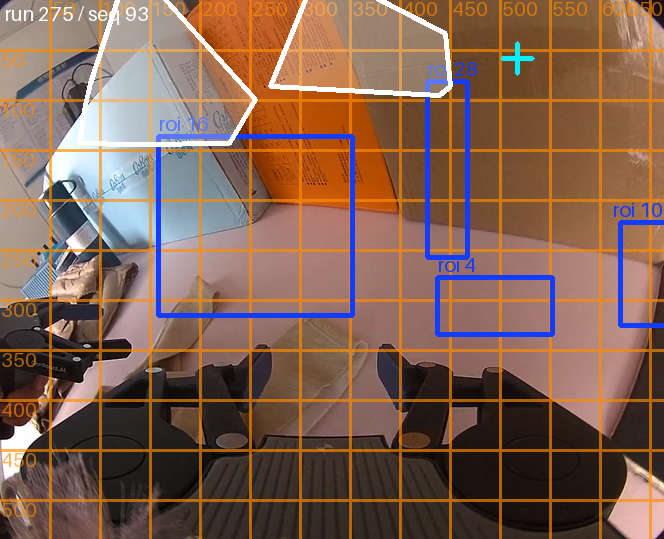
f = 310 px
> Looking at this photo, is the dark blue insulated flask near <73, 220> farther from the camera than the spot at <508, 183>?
yes
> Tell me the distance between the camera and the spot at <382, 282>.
239 mm
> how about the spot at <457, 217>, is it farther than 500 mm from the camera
no
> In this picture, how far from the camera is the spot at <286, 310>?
256 mm
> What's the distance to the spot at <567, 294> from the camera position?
161 mm
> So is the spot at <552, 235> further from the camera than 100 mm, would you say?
yes
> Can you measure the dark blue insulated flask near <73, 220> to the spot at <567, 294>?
694 mm
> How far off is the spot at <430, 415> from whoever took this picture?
66 mm
